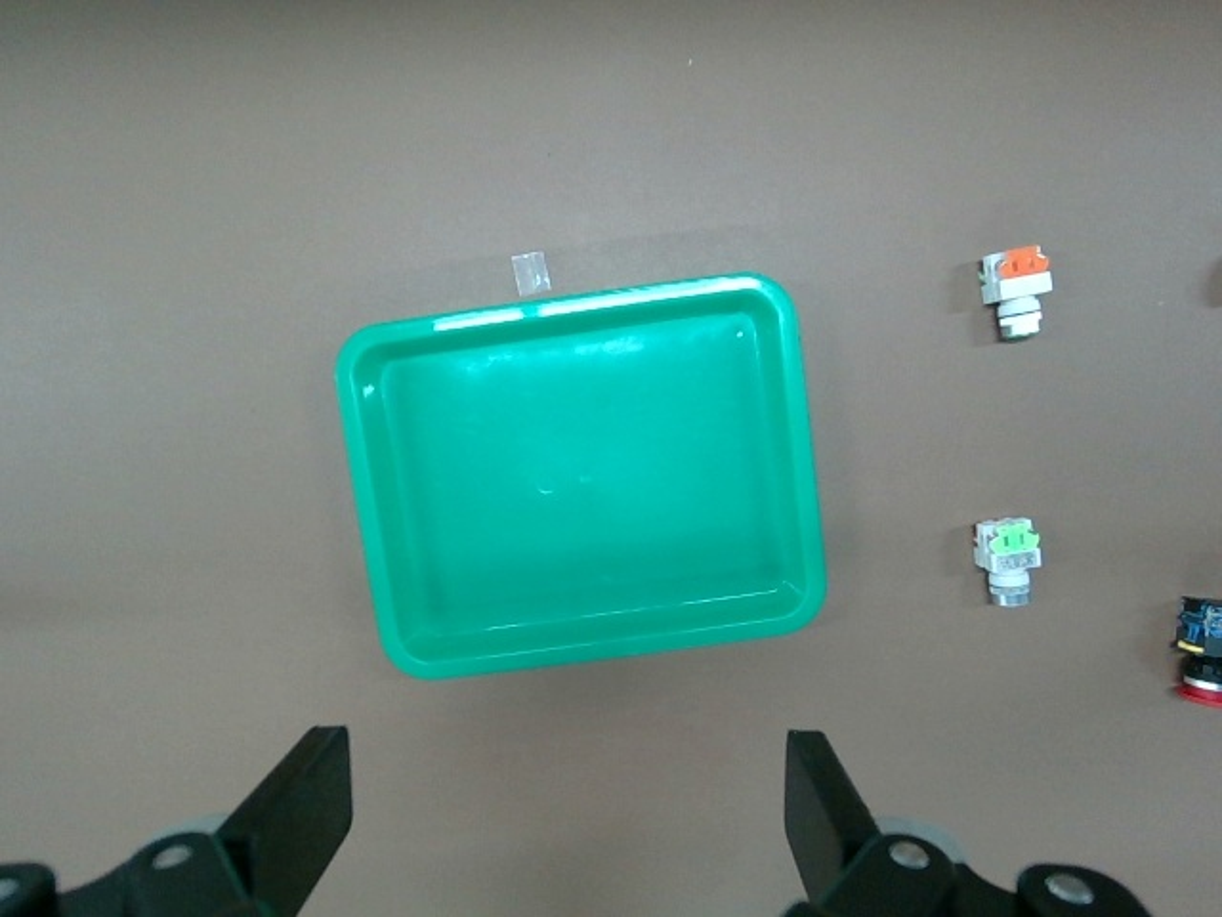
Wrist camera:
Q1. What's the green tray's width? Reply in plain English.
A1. The green tray is approximately 33.0 centimeters in width.

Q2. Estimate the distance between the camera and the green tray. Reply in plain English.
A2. Measured from the camera, the green tray is 56.6 centimeters away.

